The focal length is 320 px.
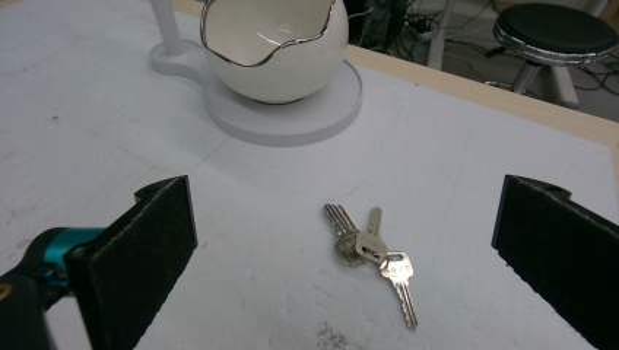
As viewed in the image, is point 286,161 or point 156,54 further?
point 156,54

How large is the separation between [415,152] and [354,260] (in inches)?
5.16

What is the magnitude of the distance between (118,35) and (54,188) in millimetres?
266

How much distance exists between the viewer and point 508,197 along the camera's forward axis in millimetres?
88

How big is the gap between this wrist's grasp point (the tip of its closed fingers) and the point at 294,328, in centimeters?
12.2

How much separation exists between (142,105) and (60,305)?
7.97 inches

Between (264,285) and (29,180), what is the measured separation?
0.721ft

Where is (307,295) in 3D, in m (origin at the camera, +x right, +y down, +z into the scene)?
(-0.001, 0.079, 0.208)

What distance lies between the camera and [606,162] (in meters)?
0.296

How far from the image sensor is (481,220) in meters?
0.250

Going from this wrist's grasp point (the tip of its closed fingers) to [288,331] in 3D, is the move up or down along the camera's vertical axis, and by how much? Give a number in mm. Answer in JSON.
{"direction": "down", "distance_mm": 89}

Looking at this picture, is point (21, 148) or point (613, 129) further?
point (613, 129)

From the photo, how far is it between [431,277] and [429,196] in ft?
0.237

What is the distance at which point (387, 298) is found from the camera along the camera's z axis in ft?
0.684

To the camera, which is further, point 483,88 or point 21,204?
point 483,88

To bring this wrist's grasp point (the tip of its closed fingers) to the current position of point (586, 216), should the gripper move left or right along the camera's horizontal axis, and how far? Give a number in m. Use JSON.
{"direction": "right", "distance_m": 0.050}

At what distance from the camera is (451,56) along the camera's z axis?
1.714 metres

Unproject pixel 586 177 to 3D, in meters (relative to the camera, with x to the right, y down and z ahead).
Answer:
(0.250, 0.002, 0.284)

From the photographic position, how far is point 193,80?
359mm

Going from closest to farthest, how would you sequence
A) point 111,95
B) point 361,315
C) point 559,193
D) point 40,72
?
point 559,193
point 361,315
point 111,95
point 40,72

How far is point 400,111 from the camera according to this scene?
1.099ft

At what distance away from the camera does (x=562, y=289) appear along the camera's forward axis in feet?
0.235

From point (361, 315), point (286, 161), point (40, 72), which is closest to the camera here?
point (361, 315)

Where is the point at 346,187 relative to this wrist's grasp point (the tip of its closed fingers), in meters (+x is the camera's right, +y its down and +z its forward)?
(0.023, 0.004, 0.155)

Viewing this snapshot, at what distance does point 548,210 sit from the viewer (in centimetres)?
7.5

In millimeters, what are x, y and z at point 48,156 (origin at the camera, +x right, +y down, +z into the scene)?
(-231, -16, 280)

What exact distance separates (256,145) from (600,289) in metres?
0.260
